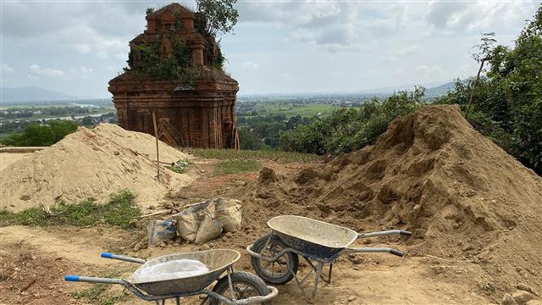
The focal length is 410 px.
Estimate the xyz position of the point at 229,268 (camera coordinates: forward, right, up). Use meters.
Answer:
(3.89, -0.40, -1.11)

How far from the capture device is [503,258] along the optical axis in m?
4.59

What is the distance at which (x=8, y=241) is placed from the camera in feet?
23.5

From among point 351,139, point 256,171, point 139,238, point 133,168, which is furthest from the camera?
point 351,139

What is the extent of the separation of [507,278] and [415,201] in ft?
6.36

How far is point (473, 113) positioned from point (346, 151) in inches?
203

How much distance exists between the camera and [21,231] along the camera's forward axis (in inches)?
302

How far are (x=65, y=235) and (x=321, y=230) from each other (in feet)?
16.5

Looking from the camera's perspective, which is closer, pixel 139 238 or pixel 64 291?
pixel 64 291

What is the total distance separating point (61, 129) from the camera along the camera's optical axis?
3055 cm

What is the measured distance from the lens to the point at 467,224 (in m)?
5.21

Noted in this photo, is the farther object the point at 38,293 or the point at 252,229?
the point at 252,229

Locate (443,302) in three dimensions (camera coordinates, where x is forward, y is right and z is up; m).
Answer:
(4.10, 1.72, -1.50)

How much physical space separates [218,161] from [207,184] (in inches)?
162

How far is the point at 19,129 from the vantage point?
70188 mm

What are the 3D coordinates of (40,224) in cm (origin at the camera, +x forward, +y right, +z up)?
(805, -453, -141)

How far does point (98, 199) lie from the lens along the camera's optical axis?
917cm

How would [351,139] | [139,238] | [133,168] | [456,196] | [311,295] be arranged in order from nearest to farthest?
[311,295], [456,196], [139,238], [133,168], [351,139]

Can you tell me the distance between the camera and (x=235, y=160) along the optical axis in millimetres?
15375

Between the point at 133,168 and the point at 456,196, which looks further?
the point at 133,168

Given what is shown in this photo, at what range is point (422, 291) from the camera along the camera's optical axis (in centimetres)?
430

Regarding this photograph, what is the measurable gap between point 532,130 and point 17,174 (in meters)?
12.1

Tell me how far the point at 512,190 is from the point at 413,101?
1120 centimetres
